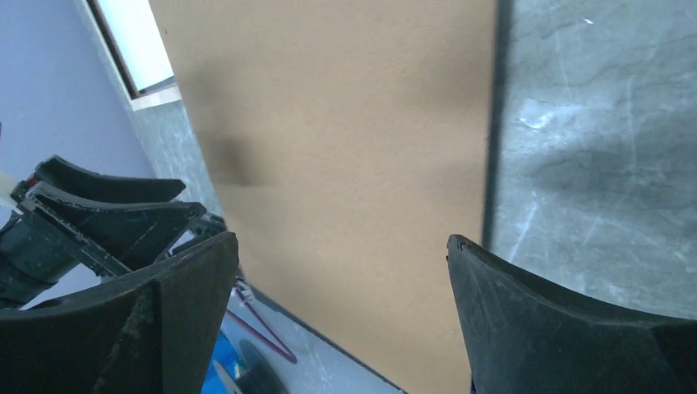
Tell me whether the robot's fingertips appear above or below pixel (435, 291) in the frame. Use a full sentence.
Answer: In the frame, the robot's fingertips are above pixel (435, 291).
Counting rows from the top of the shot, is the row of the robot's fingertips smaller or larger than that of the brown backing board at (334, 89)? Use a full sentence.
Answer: The row number is larger for the robot's fingertips.
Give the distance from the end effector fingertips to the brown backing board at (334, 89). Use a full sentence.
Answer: The brown backing board at (334, 89) sits 11.2 centimetres from the gripper's fingertips.
